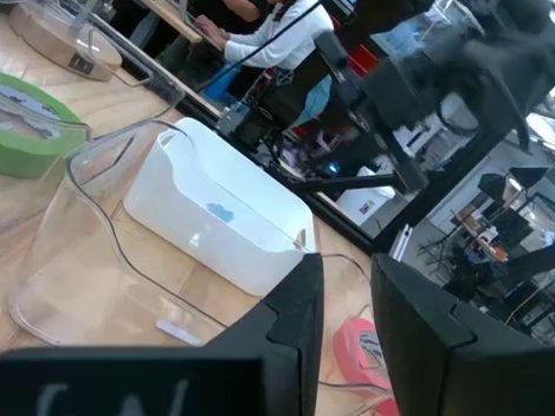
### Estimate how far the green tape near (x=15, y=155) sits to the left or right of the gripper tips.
Left: 25.3 centimetres.

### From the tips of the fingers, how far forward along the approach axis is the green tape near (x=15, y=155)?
20.6 centimetres.

